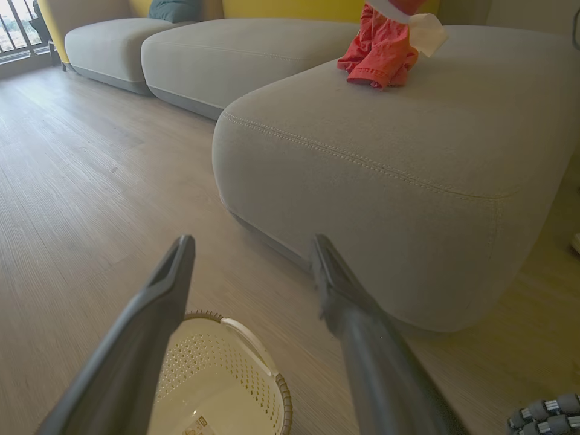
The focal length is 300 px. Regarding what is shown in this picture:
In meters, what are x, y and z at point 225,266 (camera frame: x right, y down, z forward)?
(-0.159, 0.119, 0.718)

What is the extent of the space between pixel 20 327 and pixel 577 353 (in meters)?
1.111

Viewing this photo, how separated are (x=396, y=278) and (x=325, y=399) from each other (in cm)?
24.2

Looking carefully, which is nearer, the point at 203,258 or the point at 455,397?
the point at 455,397

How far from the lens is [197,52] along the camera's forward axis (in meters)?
1.110

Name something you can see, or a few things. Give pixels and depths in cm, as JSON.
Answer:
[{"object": "basket", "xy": [214, 369], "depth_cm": 50.9}, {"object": "seat", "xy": [389, 151], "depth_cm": 41.4}]

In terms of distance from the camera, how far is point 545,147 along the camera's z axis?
0.429 m

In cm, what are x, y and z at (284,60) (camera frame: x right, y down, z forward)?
(-1.7, -48.4, 89.6)

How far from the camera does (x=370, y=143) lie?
429 mm

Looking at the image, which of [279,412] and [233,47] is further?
[233,47]

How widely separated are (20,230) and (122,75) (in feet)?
3.768

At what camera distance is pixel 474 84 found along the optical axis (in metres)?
0.527

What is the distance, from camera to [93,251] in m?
0.751

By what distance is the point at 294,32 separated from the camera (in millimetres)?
1030

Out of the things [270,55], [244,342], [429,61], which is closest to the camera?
[244,342]

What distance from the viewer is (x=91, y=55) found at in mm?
1725

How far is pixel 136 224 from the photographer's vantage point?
833mm

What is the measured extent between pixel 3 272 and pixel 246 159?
0.730m
